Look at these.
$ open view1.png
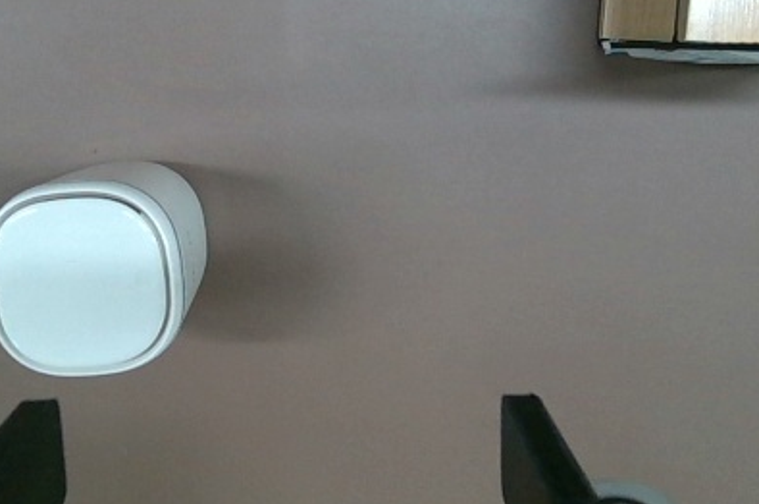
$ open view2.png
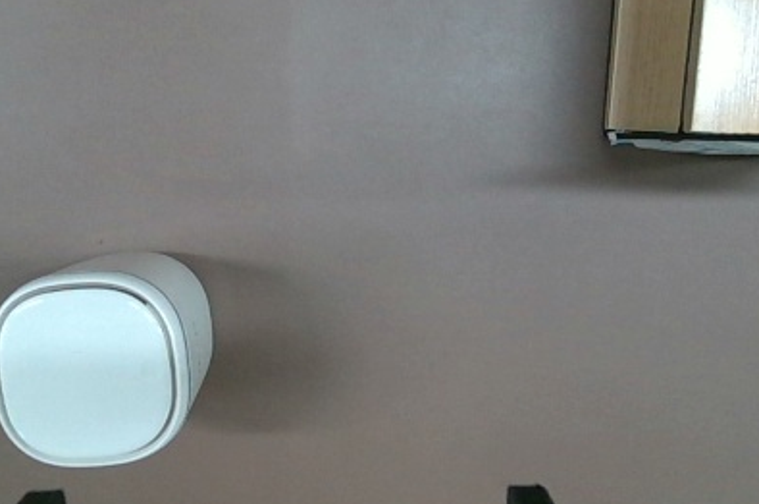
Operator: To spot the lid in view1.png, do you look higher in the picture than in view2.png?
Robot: Yes
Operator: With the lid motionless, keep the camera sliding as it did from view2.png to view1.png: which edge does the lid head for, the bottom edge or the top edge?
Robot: The top edge
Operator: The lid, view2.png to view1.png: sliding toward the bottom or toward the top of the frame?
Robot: Toward the top
